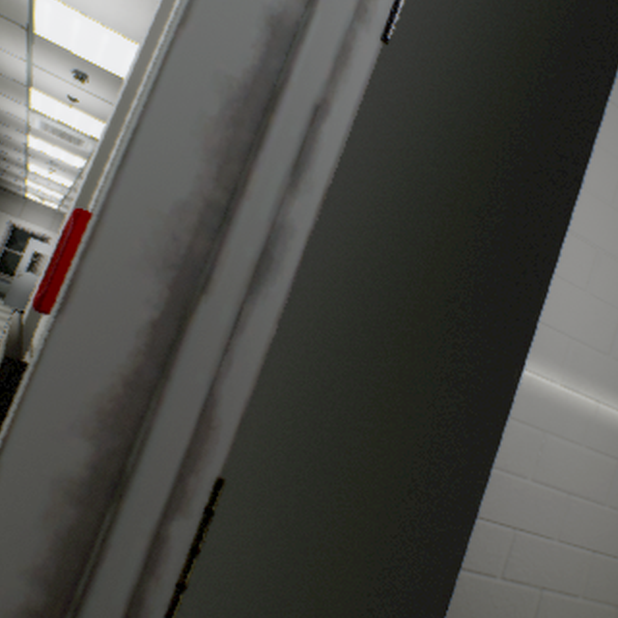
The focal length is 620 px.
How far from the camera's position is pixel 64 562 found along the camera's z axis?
70 centimetres

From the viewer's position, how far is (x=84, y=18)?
4.94m

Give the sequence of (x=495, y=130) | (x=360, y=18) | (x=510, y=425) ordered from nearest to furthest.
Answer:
1. (x=360, y=18)
2. (x=495, y=130)
3. (x=510, y=425)

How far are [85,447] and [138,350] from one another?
0.39 feet

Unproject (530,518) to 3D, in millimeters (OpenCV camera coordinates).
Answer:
(742, 699, 2092)

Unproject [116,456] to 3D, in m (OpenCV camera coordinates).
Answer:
(-0.22, 0.17, 0.72)

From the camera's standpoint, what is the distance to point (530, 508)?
2.09 m

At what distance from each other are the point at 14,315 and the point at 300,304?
94 cm

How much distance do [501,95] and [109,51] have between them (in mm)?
5357

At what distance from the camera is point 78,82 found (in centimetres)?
630

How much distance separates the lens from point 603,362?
220cm

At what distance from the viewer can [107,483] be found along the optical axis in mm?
713

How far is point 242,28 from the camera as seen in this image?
74 centimetres

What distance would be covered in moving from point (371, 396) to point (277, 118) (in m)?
0.38

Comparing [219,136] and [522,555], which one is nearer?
[219,136]

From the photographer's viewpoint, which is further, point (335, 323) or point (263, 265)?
point (335, 323)

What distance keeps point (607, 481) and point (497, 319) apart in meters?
1.68

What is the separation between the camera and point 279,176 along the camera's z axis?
74 centimetres

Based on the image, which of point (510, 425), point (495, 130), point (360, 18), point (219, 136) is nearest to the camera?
point (219, 136)

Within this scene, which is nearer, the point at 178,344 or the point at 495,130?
the point at 178,344

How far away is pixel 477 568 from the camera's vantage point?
2010 mm

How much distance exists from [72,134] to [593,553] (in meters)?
8.55

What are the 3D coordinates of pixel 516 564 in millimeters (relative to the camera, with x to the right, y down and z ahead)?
(690, 846, 2078)
